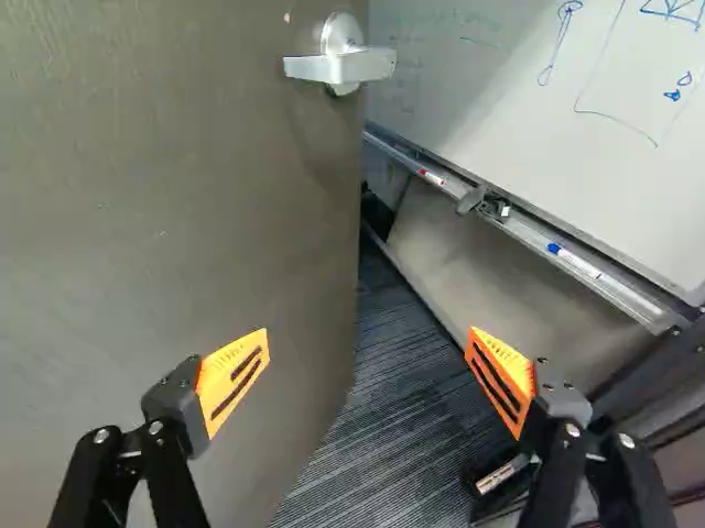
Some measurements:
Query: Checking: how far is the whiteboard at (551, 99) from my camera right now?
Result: Looks like 22.5 inches.
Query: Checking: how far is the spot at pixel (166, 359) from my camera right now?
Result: Looks like 10.4 inches.
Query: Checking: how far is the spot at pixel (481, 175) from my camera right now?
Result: Looks like 30.8 inches.
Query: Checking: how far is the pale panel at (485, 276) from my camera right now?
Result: Looks like 41.4 inches.
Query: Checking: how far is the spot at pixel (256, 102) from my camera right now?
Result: Looks like 10.0 inches.
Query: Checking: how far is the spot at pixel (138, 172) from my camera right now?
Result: Looks like 7.5 inches.
